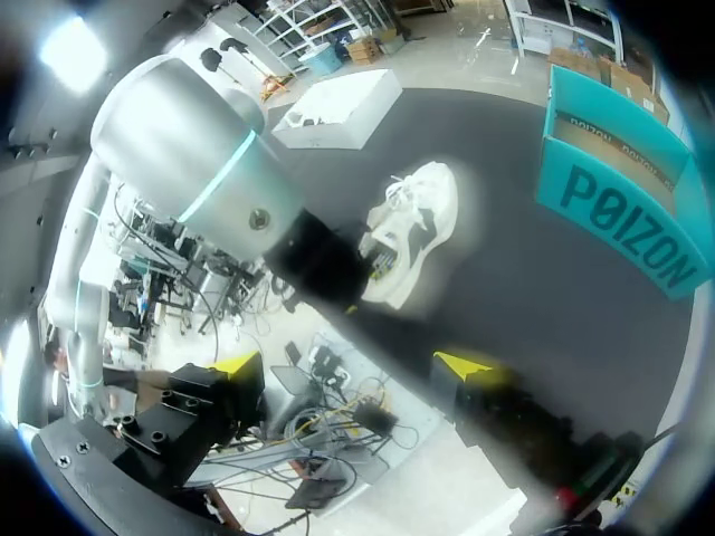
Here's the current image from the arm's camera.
- depth order the shoe at pixel [413, 235] vs pixel [158, 356] - farther: pixel [158, 356]
- depth order pixel [491, 142] vs pixel [249, 446] - farther: pixel [249, 446]
- depth order pixel [406, 321] vs pixel [200, 254] - farther: pixel [200, 254]
- depth order pixel [522, 369] vs pixel [226, 262] - farther: pixel [226, 262]
- point-to-point distance the shoe at pixel [413, 235]–pixel [158, 356] (mm): 4873
- pixel [491, 142] to pixel [226, 262] dist (mm): 2236
